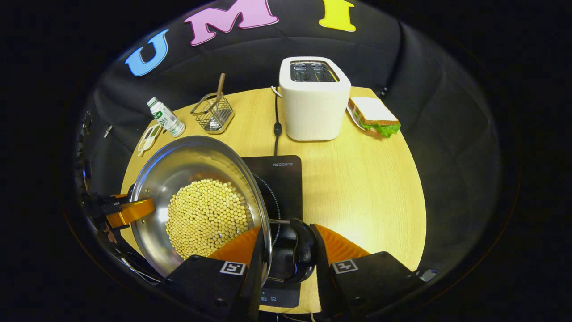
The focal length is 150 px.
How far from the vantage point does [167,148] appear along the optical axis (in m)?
0.165

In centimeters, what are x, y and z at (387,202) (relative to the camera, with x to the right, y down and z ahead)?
(20.2, 8.8, 23.0)

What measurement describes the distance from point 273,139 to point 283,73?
0.183m

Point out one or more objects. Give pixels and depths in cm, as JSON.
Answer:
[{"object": "pot", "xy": [197, 201], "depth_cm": 18.7}, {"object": "induction cooktop", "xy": [279, 179], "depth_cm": 24.1}]

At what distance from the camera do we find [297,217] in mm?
206

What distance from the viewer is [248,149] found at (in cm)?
34.6

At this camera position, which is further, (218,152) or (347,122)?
(347,122)

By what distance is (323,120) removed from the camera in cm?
25.1

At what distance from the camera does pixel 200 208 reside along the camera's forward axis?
0.596 feet

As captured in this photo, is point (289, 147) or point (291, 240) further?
point (289, 147)

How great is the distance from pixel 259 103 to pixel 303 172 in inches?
12.37

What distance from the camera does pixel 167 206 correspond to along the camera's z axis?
0.610 ft

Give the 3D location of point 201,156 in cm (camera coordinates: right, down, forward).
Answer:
(-12.5, -1.2, 18.3)

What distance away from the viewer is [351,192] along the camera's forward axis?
25.4cm

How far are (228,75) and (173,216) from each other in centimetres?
65.7

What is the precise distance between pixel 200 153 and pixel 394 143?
1.365 ft

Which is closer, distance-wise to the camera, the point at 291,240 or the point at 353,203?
the point at 291,240

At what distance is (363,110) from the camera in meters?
0.291
